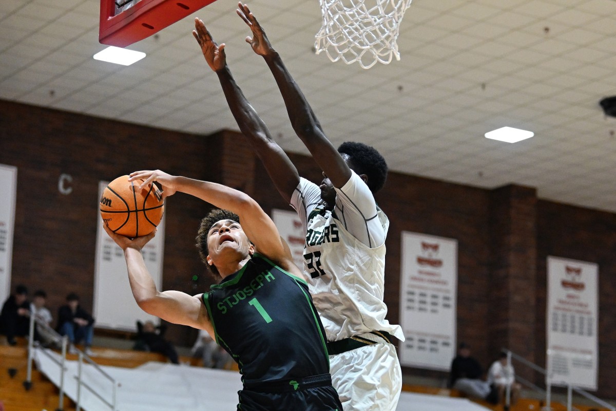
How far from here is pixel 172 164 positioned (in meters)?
18.7

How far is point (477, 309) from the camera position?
825 inches

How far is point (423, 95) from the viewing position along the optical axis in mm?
16109

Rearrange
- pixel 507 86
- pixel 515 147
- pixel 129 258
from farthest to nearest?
1. pixel 515 147
2. pixel 507 86
3. pixel 129 258

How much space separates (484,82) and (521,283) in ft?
21.7

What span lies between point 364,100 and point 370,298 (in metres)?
11.7

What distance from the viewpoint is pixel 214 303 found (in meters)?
4.63

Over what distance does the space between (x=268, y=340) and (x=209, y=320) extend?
0.41m

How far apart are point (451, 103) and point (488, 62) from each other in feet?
5.96

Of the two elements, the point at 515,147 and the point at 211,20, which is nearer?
the point at 211,20

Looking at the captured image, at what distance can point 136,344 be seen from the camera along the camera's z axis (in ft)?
54.9

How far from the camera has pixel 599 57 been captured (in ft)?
46.5

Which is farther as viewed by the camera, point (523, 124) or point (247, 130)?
point (523, 124)

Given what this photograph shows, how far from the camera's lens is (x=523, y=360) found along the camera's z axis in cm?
1894

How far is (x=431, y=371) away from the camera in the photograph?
65.6ft

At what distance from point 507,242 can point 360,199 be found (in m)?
16.3

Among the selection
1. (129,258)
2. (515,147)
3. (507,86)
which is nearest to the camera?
(129,258)

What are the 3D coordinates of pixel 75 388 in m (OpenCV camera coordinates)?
(-3.53, 2.78, 14.24)

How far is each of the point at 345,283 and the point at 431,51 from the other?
9795 millimetres

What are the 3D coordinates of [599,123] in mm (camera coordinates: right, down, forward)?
(5240, -1473, 16875)

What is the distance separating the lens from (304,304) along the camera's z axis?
14.9ft

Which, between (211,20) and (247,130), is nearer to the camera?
(247,130)

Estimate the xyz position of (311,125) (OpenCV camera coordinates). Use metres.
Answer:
(0.02, -0.42, 4.92)
